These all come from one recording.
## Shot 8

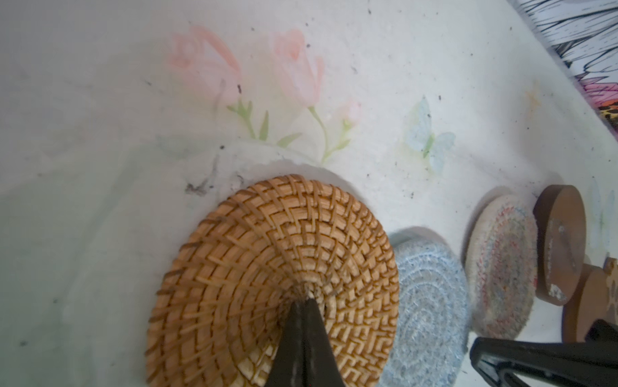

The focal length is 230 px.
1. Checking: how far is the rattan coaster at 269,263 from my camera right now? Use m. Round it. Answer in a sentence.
Its depth is about 0.09 m.
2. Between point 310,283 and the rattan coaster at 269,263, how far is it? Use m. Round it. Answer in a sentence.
My estimate is 0.02 m.
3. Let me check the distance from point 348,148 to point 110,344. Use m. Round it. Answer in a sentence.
I'd say 0.11 m.
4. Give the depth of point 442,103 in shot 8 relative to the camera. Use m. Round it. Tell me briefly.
0.15 m or so.
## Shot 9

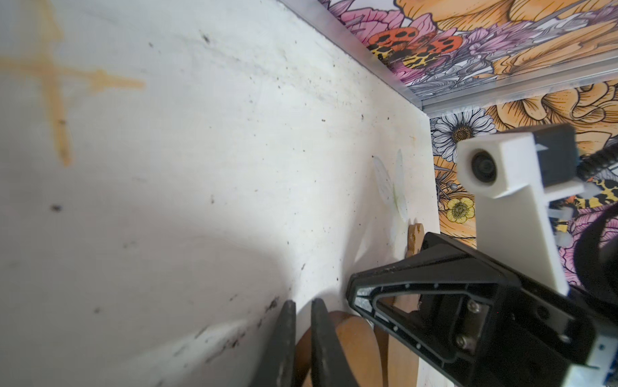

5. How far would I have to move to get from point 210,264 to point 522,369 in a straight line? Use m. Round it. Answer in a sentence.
My estimate is 0.16 m.
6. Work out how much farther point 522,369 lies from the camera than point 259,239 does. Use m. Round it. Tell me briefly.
About 0.03 m further away.
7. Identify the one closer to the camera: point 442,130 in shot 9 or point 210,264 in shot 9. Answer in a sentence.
Point 210,264 in shot 9 is closer.
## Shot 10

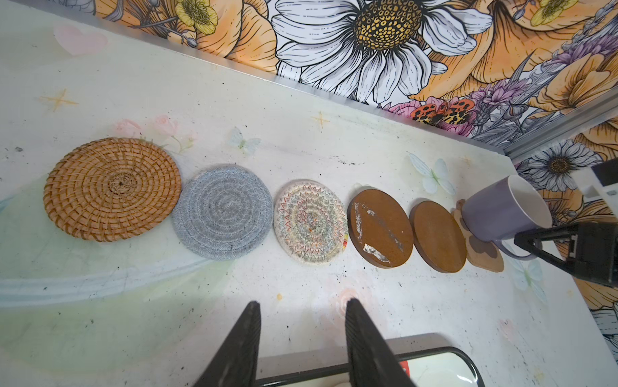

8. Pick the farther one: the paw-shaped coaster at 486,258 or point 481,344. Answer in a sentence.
The paw-shaped coaster at 486,258 is further.
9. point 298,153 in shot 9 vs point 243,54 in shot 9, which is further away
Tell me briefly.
Point 298,153 in shot 9, I'd say.
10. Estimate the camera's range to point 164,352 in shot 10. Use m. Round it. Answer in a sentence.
The depth is 0.20 m.
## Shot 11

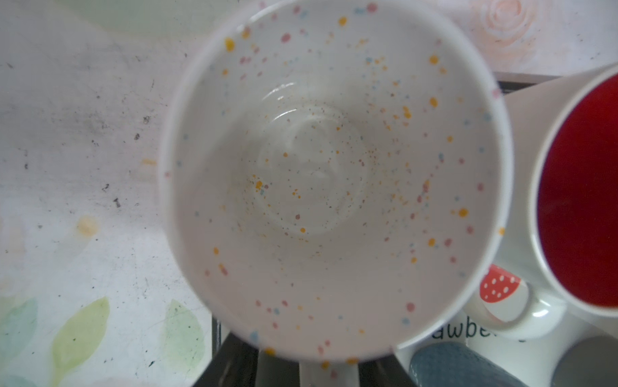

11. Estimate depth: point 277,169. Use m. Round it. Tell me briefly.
Approximately 0.14 m.
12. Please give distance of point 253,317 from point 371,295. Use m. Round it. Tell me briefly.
Close to 0.04 m.
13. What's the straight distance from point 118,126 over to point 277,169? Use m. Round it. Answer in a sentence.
They're about 0.10 m apart.
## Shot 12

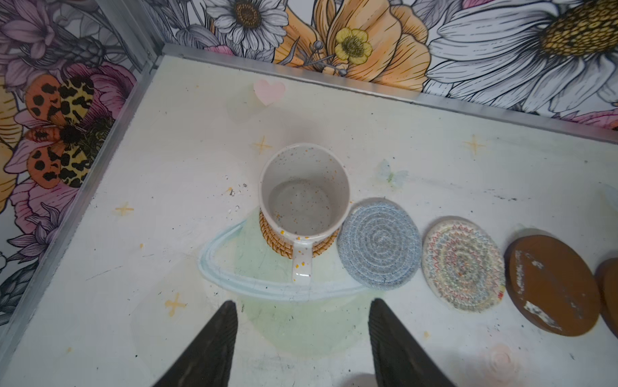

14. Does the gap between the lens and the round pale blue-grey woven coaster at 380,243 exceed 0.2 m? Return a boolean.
true
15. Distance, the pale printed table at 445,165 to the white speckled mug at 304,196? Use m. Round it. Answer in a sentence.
They're about 0.22 m apart.
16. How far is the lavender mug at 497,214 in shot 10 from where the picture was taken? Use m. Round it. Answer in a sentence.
The camera is 0.37 m from the lavender mug at 497,214 in shot 10.
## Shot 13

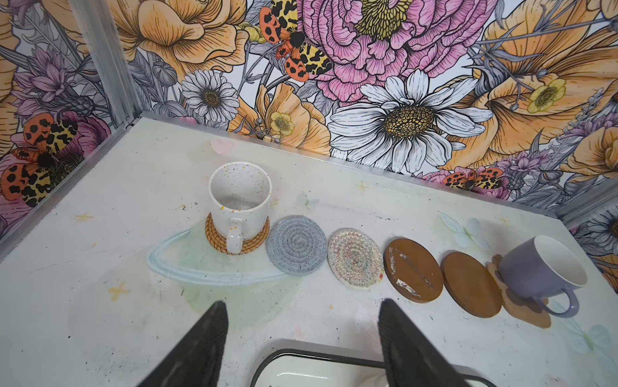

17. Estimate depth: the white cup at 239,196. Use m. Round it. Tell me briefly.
Maybe 0.41 m.
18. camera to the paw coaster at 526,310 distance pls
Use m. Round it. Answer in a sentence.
The depth is 0.43 m.
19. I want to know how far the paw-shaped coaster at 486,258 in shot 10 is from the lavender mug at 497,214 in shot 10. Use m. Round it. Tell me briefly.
About 0.08 m.
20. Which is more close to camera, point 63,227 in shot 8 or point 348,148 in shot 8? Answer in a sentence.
Point 63,227 in shot 8 is closer to the camera.
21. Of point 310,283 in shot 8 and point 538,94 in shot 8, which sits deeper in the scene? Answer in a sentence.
Point 538,94 in shot 8, it's more distant.
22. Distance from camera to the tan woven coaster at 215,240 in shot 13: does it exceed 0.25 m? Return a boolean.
true
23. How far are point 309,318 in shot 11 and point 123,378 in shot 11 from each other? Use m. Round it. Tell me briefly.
About 0.17 m.
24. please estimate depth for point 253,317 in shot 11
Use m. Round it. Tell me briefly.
About 0.06 m from the camera.
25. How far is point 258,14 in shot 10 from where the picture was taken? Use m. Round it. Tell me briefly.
Roughly 0.33 m.
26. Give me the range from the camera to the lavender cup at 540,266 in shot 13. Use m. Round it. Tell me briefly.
Depth: 0.40 m.
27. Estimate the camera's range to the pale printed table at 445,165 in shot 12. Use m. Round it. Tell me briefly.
0.35 m from the camera.
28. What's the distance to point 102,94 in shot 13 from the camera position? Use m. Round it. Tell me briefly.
Approximately 0.47 m.
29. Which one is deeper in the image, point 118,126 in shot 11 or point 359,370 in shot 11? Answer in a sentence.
It's point 118,126 in shot 11.
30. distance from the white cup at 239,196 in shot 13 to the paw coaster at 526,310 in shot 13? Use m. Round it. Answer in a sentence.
They're about 0.56 m apart.
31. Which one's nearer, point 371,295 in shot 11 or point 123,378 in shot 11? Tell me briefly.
Point 371,295 in shot 11, I think.
